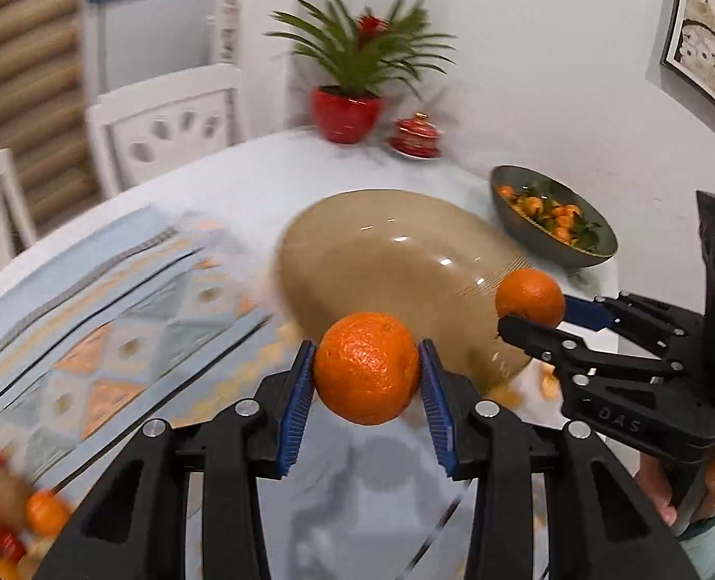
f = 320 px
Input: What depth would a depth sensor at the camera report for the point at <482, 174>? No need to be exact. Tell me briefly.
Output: Around 643mm.
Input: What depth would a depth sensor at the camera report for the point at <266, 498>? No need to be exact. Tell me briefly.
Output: Around 189mm.
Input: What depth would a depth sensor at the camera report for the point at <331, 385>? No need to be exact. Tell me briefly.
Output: Around 102mm.
